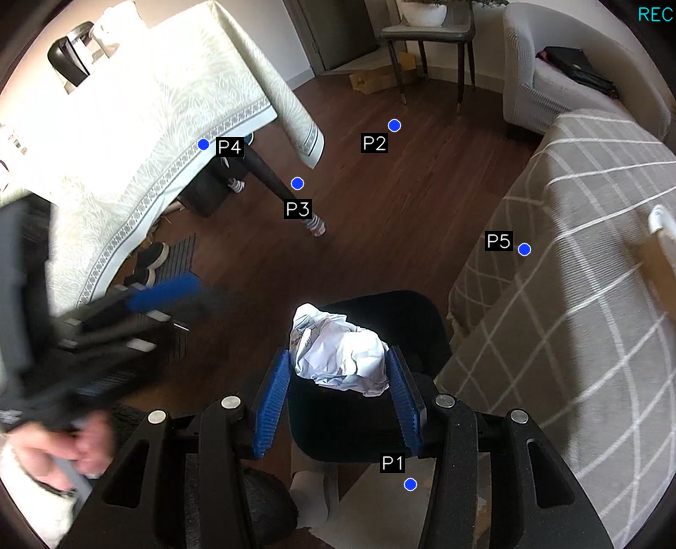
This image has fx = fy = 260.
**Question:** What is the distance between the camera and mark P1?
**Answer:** 0.436 metres

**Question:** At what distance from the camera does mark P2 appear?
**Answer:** 0.999 metres

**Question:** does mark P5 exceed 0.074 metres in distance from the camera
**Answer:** yes

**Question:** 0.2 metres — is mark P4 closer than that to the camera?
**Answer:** no

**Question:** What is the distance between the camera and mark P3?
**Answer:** 0.972 metres

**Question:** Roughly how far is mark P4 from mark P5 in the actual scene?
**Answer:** 0.472 metres

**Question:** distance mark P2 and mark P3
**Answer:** 0.529 metres

